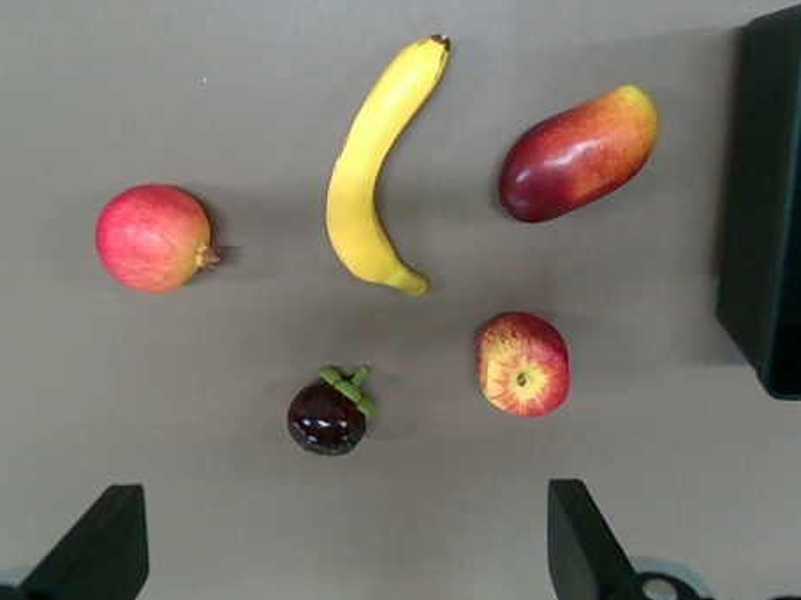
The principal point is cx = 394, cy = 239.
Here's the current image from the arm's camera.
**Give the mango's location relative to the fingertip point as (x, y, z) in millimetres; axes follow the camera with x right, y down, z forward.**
[131, -119, 282]

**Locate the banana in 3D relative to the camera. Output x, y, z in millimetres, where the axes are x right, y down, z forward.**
[-13, -50, 477]

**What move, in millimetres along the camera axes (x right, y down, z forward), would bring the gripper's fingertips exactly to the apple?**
[103, 27, 320]

